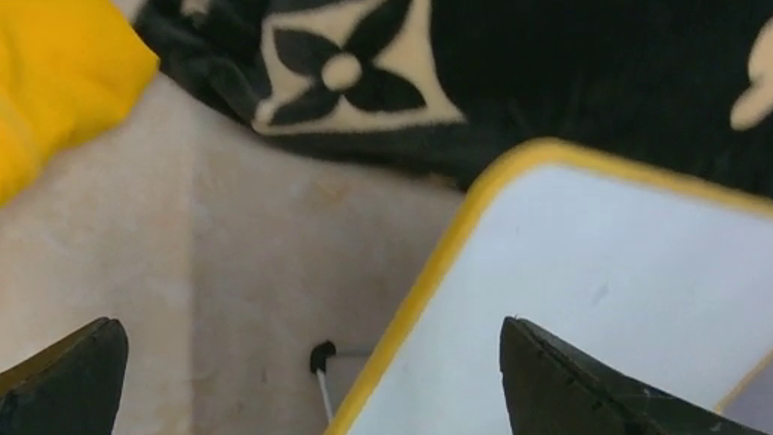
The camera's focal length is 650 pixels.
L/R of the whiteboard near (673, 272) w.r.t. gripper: Right
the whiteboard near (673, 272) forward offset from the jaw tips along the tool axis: 0.10 metres
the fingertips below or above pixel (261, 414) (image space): Above
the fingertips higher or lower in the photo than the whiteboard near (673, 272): Lower
